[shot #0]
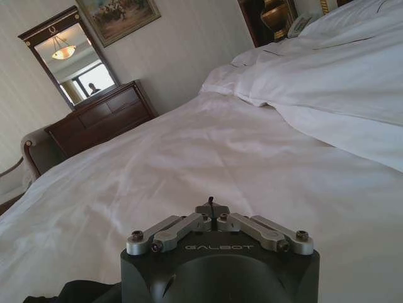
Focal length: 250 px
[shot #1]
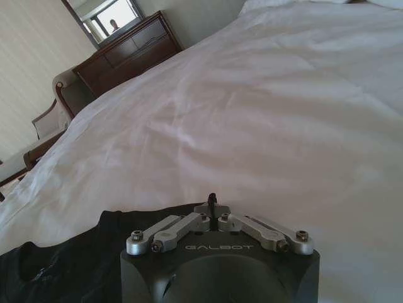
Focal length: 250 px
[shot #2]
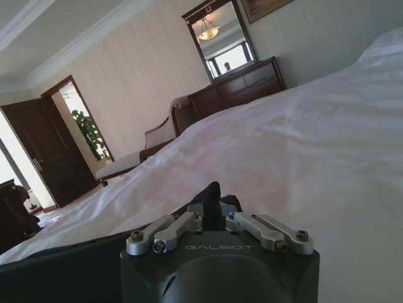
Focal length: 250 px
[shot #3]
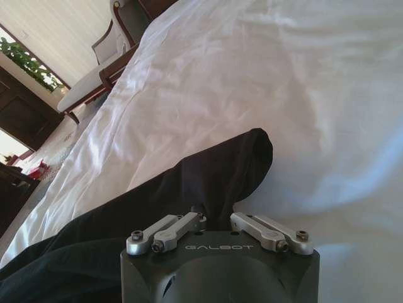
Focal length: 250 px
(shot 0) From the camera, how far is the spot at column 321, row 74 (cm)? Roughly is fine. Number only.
39
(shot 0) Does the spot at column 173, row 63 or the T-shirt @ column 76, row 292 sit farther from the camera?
spot at column 173, row 63
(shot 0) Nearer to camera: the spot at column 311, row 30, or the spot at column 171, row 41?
spot at column 311, row 30
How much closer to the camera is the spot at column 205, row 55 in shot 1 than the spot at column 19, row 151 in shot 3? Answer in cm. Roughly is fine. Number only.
365
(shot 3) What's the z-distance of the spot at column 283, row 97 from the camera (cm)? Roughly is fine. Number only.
34
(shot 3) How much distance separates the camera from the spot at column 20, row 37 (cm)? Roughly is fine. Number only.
368
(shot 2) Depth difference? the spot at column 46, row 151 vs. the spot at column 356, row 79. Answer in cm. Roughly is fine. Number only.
380
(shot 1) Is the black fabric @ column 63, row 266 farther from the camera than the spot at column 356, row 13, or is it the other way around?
spot at column 356, row 13
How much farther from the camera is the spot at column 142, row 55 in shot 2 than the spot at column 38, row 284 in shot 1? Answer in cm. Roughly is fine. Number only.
349
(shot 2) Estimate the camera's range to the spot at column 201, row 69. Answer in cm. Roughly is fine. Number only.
356
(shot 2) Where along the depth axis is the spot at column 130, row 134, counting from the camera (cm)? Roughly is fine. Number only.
436
